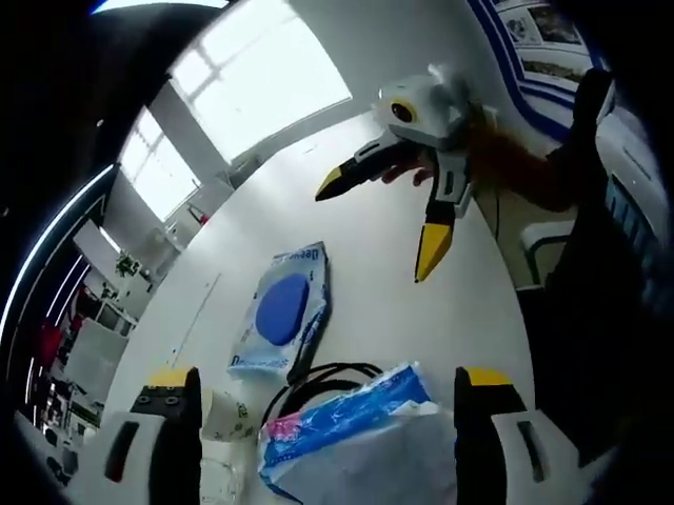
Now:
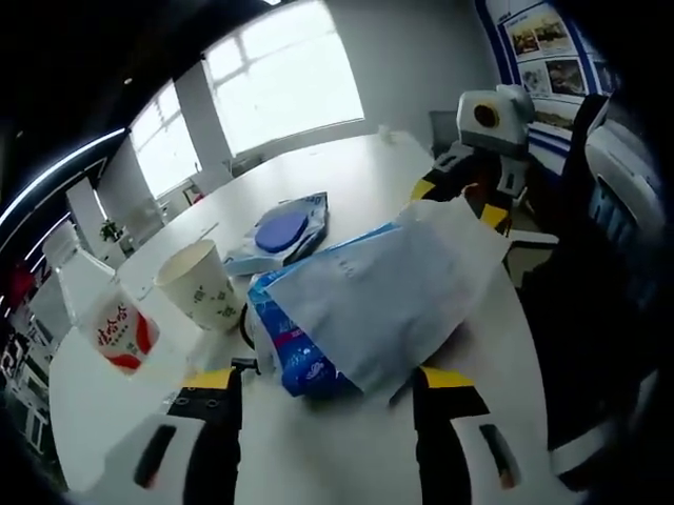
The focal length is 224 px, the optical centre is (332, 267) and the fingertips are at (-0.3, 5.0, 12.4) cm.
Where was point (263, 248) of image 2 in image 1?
[267, 339]
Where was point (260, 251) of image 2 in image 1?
[264, 344]
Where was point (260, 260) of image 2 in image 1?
[266, 371]
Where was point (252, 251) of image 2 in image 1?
[256, 343]
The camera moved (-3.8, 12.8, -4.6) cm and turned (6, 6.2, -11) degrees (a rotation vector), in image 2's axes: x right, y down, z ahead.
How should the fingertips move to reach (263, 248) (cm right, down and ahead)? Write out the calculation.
Same point in image 1: (267, 339)
Lens distortion: small
With the camera's turn undone = (267, 339) rotated by (-6, -6.2, 11) degrees = (221, 352)
Parallax in y = 352 − 248 = 104 px
Pixels from centre = 352 − 267 = 85 px
Depth = (focal length × move down − pixels from centre × move ahead) / parallax = (224 × 12.8 − 85 × (-4.6)) / 104 = (2867.2 − (-391)) / 104 = 3258.2 / 104 = 31.3 cm
Right of the camera ≈ -10.0 cm
Down from the camera ≈ -2.7 cm
Offset = (right, down, depth) − fingertips = (-10.0, -2.7, 31.3) − (-0.3, 5.0, 12.4) = (-9.7, -7.7, 18.9) cm
If I closed now, would that point be between the fingertips? no
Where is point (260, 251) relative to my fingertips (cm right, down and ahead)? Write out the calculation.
Same point in image 1: (264, 344)
Lens distortion: small
With the camera's turn undone = (264, 344) rotated by (-6, -6.2, 11) degrees = (216, 357)
Parallax in y = 357 − 251 = 106 px
Pixels from centre = 357 − 267 = 90 px
Depth = (focal length × move down − pixels from centre × move ahead) / parallax = (224 × 12.8 − 90 × (-4.6)) / 106 = (2867.2 − (-414)) / 106 = 3281.2 / 106 = 31.0 cm
Right of the camera ≈ -10.4 cm
Down from the camera ≈ -2.2 cm
Offset = (right, down, depth) − fingertips = (-10.4, -2.2, 31.0) − (-0.3, 5.0, 12.4) = (-10.1, -7.2, 18.6) cm
If I closed now, would that point be between the fingertips? no
